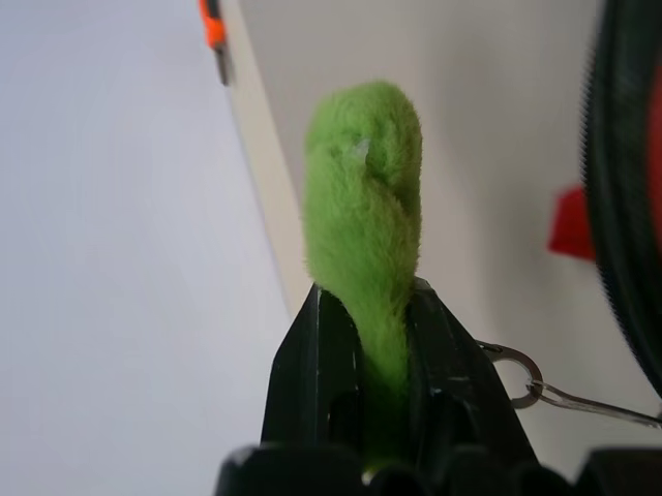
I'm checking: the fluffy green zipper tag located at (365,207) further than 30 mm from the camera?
Yep
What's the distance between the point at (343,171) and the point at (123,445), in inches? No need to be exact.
About 23 in
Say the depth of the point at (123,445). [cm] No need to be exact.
About 52 cm
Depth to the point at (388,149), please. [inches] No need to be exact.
About 3 in
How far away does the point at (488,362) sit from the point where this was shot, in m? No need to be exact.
About 0.07 m
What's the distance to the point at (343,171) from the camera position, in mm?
About 68 mm
